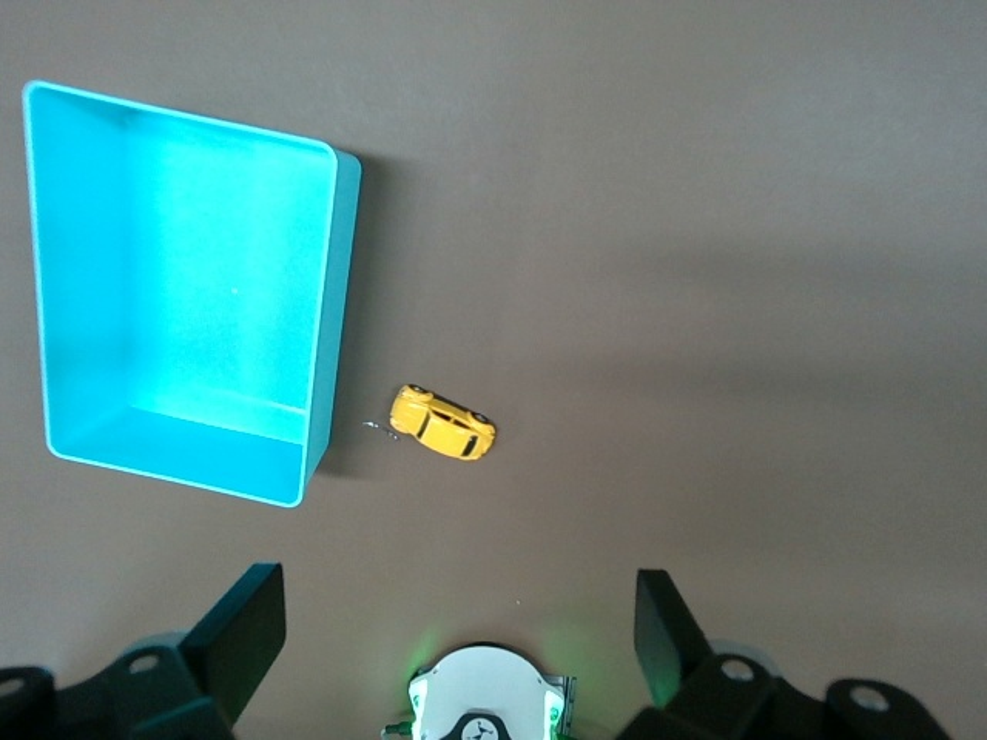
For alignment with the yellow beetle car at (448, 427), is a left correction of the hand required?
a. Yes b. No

a. Yes

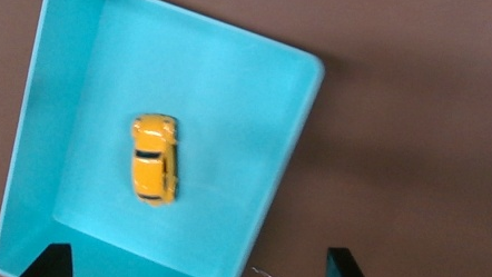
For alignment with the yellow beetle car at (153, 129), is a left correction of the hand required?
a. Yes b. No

a. Yes

